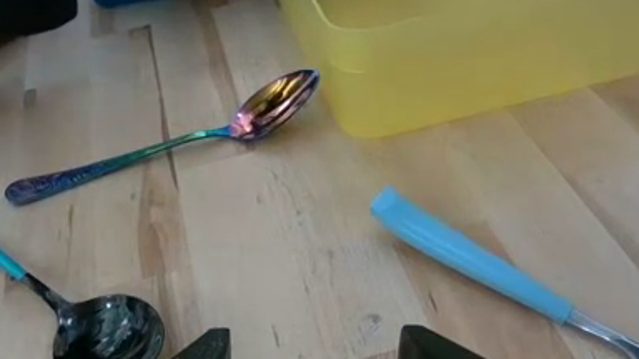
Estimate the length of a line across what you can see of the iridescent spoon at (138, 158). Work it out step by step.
Physical size ≈ 16.3 cm
Edges: (21, 205), (314, 90)
Size in pixels = √((314 - 21)² + (205 - 90)²) = 315 px
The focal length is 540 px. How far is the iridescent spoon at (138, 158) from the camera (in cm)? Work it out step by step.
Distance from the camera = focal length × physical size / size in pixels = 540 × 16.3 / 315 = 27.9 cm
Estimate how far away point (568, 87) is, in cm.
27.8
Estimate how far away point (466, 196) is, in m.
0.247
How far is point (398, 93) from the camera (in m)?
0.255
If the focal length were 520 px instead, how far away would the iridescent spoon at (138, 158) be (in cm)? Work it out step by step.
Distance from the camera = focal length × physical size / size in pixels = 520 × 16.3 / 315 = 26.9 cm
